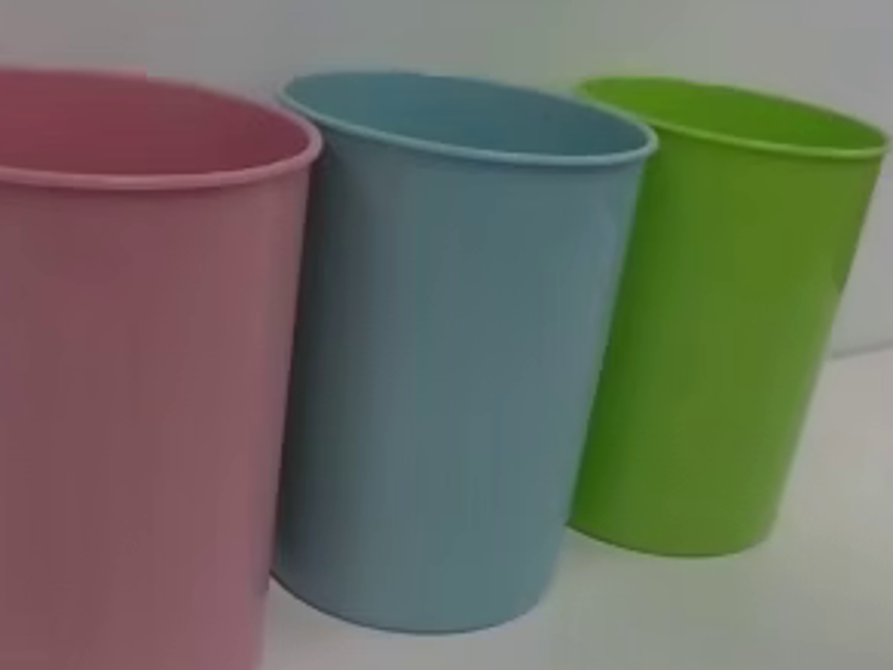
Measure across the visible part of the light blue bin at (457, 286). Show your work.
Actual span ~ 26.4 cm
Opposite edges: (459, 629), (470, 81)
Span in pixels = sqrt((470 - 459)**2 + (629 - 81)**2) = 548 px
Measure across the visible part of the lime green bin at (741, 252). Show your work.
Actual span ~ 26.5 cm
Opposite edges: (712, 553), (736, 89)
Span in pixels = sqrt((736 - 712)**2 + (553 - 89)**2) = 465 px
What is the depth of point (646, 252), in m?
0.58
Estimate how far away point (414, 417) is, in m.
0.50
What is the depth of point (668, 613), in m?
0.59
